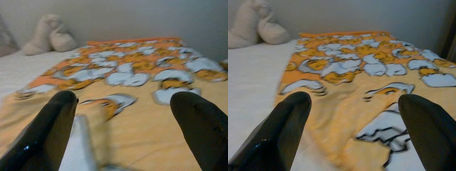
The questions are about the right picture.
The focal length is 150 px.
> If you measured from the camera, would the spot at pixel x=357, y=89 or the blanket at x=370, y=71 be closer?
The closer one is the spot at pixel x=357, y=89.
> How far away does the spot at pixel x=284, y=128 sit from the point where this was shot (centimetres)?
About 6.3 centimetres from the camera.
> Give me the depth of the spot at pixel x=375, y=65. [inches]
The camera is 26.7 inches from the spot at pixel x=375, y=65.
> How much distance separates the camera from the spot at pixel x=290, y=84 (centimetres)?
Maybe 54.3 centimetres.
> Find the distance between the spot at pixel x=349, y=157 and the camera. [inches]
It's about 10.6 inches away.
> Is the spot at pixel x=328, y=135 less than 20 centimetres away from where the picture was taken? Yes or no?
No.
